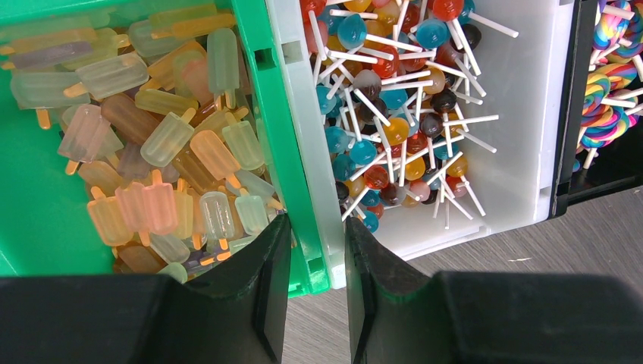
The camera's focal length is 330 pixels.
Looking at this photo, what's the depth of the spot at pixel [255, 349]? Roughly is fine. approx. 0.07 meters
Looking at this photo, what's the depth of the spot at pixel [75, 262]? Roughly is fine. approx. 0.15 meters
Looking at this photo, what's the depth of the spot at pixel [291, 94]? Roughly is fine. approx. 0.12 meters
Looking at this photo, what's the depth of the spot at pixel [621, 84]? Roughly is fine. approx. 0.20 meters
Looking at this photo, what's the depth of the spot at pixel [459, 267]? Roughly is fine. approx. 0.28 meters
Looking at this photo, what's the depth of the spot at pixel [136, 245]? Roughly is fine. approx. 0.18 meters
